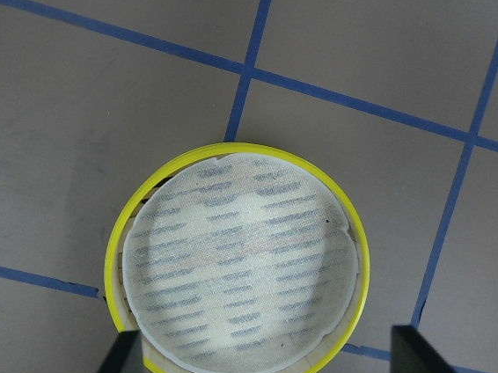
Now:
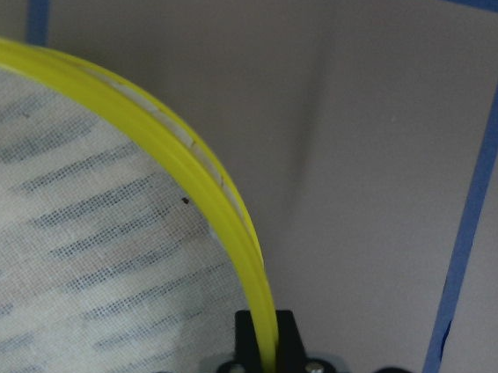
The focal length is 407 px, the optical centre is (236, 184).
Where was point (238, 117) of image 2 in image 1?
hidden
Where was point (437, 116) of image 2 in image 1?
[424, 188]
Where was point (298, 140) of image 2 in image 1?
[355, 196]
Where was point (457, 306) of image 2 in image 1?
[430, 290]
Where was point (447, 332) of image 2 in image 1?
[424, 304]
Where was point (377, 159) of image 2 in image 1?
[393, 208]
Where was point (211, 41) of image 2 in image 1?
[316, 144]
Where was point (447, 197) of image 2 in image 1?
[427, 230]
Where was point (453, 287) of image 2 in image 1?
[428, 279]
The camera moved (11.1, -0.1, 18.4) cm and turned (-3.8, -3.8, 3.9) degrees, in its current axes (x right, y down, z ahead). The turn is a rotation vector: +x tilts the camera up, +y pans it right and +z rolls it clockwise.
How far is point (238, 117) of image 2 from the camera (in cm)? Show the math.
Same point in image 1: hidden, so can't triangulate
Depth by eye ≈ 20.1 cm
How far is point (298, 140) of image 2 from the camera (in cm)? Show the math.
Same point in image 1: (355, 196)
Lens distortion: small
Without the rotation = (355, 196) rotated by (3.8, 3.8, -3.9) degrees = (385, 160)
Disparity in x = 385 - 298 = 87 px
Pixels from centre = 385 - 236 = 149 px
Depth = (focal length * move right - pixels from centre * move ahead) / disparity = (407 * 11.1 - 149 * 18.4) / 87 = (4517.7 - 2741.6) / 87 = 1776.1 / 87 = 20.4 cm
